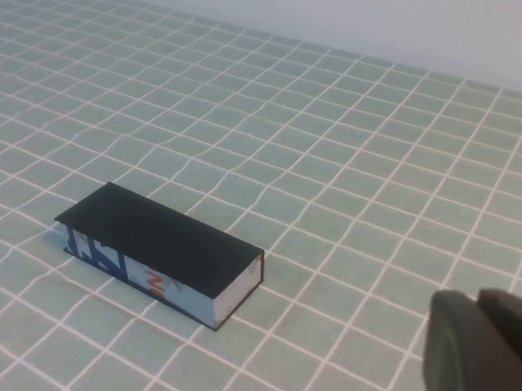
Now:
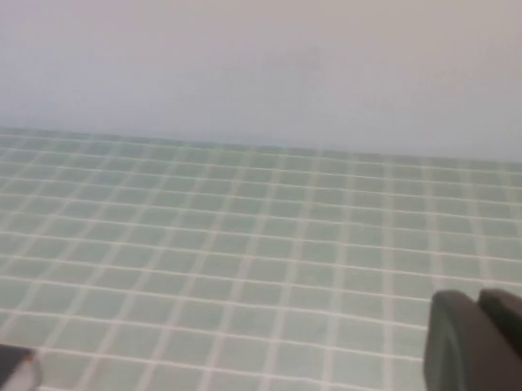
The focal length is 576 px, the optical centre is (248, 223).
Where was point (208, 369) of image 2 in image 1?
[425, 318]
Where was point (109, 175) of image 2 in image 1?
[342, 94]
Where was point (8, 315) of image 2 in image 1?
[238, 212]
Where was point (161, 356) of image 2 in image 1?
[377, 291]
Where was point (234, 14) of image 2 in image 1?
out of view
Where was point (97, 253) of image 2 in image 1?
[324, 171]
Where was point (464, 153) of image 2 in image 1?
out of view
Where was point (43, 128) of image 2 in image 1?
[284, 34]
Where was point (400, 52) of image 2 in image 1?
out of view
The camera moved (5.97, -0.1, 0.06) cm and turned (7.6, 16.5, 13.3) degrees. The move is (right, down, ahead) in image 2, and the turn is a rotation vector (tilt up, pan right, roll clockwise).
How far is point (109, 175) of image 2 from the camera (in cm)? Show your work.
Match in image 1: (342, 94)
Lens distortion: small
With the camera's turn undone = (342, 94) rotated by (-7.6, -16.5, -13.3) degrees = (153, 174)
Parallax in x = 153 - 109 = 44 px
Pixels from centre = 153 - 248 = -95 px
Depth = (focal length · move right - pixels from centre · move ahead) / parallax = (576 · 5.97 - (-95) · 0.06) / 44 = (3438.72 - (-5.7)) / 44 = 3444.42 / 44 = 78.3 cm
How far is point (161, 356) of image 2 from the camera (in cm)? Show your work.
Match in image 1: (377, 291)
Lens distortion: small
With the camera's turn undone = (377, 291) rotated by (-7.6, -16.5, -13.3) degrees = (232, 355)
Parallax in x = 232 - 161 = 71 px
Pixels from centre = 232 - 248 = -16 px
Depth = (focal length · move right - pixels from centre · move ahead) / parallax = (576 · 5.97 - (-16) · 0.06) / 71 = (3438.72 - (-0.96)) / 71 = 3439.68 / 71 = 48.4 cm
